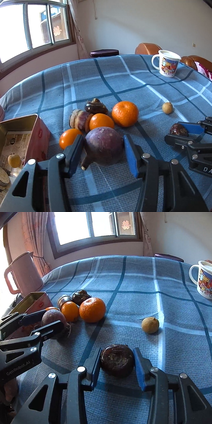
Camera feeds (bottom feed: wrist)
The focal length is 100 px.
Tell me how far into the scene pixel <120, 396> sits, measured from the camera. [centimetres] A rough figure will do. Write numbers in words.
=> nine centimetres
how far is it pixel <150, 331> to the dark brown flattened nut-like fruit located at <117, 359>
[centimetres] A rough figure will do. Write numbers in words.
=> seven centimetres
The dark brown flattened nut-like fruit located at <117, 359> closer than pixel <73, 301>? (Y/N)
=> Y
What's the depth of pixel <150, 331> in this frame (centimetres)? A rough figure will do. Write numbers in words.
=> thirteen centimetres
